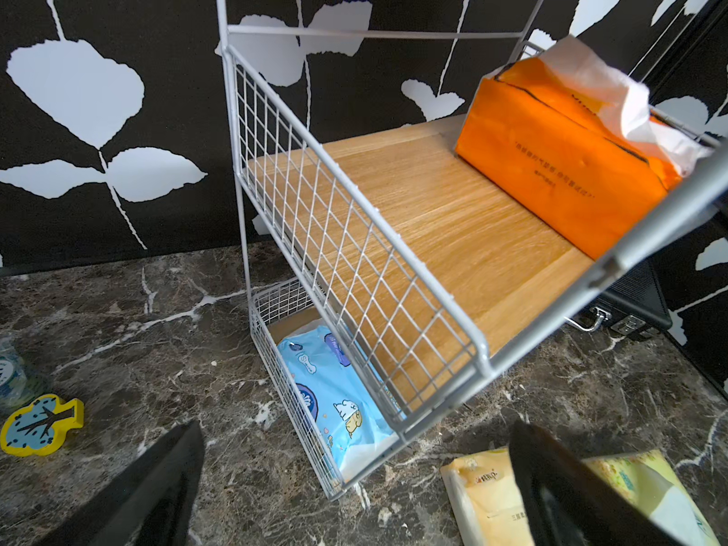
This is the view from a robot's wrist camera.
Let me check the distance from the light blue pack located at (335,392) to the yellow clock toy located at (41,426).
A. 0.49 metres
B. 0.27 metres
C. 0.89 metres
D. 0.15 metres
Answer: B
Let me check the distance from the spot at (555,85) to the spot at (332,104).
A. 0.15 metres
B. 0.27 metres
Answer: B
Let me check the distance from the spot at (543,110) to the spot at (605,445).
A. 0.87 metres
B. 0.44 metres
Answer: B
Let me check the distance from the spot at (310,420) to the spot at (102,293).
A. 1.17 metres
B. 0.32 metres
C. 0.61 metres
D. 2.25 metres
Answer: B
